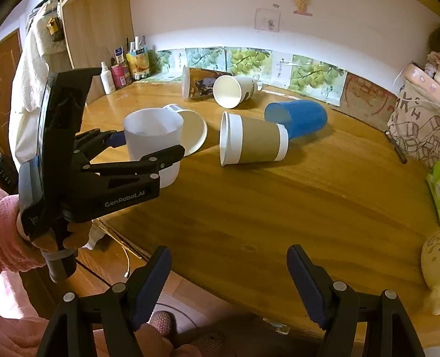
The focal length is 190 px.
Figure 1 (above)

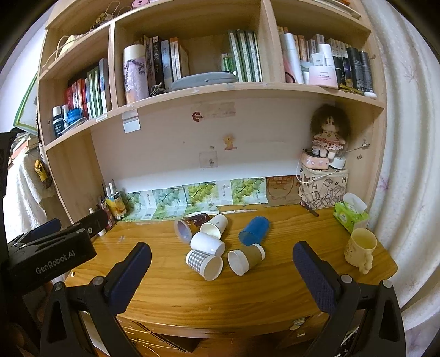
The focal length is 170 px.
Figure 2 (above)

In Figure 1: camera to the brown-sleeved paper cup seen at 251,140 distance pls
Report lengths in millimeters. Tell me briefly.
Looks like 223 mm.
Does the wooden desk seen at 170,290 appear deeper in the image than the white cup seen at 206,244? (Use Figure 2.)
Nope
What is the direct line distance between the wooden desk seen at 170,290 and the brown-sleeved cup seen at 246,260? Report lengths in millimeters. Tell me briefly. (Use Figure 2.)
Roughly 218 mm in a straight line.
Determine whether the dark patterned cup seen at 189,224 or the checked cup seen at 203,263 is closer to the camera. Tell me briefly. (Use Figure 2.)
Looks like the checked cup.
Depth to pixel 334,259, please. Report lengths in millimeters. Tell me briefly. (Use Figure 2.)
About 394 mm from the camera.
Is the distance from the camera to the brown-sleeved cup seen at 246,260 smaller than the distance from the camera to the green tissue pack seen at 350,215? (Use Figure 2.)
Yep
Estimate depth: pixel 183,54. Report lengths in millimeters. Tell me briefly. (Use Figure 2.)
Close to 402 mm.
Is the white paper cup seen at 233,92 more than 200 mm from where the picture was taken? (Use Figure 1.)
Yep
